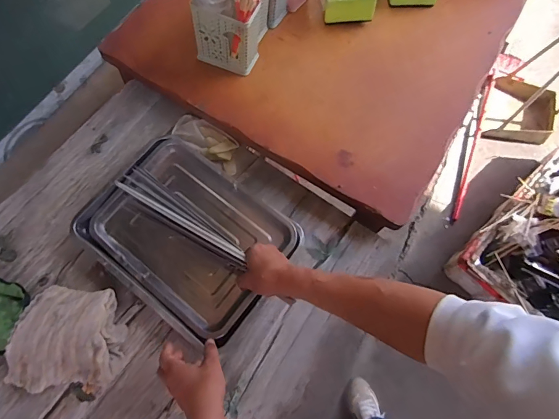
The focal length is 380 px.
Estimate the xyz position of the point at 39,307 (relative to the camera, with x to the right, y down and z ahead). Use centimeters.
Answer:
(-41.9, 17.1, 64.1)

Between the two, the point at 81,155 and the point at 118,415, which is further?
the point at 81,155

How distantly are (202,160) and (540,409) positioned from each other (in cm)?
62.8

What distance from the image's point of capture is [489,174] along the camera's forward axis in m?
1.584

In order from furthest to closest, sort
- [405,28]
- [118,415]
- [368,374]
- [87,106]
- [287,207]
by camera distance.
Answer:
[368,374], [87,106], [405,28], [287,207], [118,415]

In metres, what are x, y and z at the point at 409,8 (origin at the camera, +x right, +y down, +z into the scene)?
(0.313, -0.488, 0.912)

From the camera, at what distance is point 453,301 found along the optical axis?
0.428 meters

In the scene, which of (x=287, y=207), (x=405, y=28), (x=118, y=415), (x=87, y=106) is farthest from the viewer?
(x=87, y=106)

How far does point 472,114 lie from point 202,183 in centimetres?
138.5

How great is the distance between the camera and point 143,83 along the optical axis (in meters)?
0.831

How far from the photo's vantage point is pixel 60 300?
648 millimetres

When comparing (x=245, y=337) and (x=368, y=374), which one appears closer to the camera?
(x=245, y=337)

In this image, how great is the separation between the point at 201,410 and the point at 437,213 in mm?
1296

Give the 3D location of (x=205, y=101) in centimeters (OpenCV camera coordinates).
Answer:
(-15.6, -22.9, 77.6)

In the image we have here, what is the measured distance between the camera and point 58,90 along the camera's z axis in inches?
42.82

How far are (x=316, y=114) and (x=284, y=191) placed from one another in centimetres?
16.7

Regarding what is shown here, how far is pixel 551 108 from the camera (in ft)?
5.474

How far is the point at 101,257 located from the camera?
0.676 meters

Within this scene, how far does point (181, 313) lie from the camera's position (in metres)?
0.663

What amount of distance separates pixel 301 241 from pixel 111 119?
0.497 meters

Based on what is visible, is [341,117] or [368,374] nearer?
[341,117]

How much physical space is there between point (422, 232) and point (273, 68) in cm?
97.6

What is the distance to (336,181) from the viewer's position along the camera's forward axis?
0.736m
